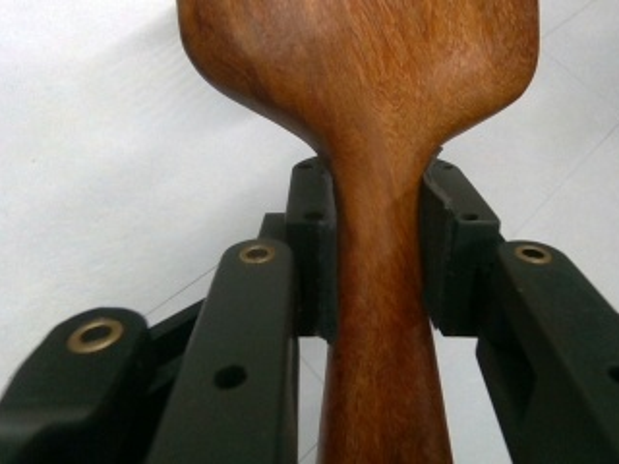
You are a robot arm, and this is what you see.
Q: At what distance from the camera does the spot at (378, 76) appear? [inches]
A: 3.4
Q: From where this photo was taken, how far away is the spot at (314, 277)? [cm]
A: 8.2
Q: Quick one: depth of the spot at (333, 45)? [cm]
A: 8.7
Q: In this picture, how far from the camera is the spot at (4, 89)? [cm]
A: 24.6
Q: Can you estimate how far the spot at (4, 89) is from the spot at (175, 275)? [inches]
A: 5.9
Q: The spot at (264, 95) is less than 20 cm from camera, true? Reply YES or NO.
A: YES
